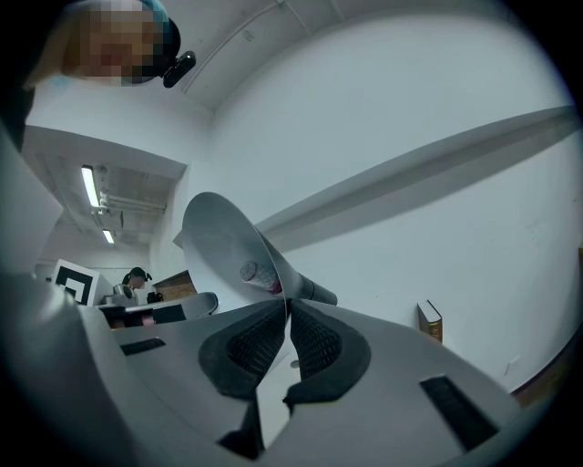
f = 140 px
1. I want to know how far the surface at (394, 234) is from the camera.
About 18.2 inches.
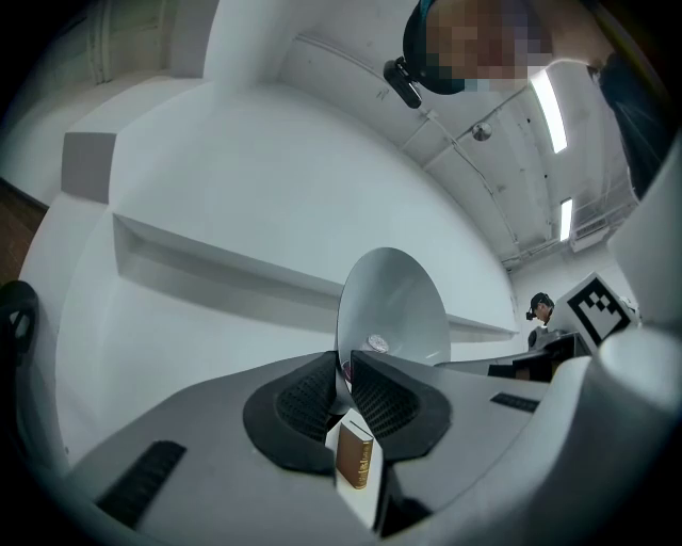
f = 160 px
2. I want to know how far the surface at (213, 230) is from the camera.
About 14.4 inches.
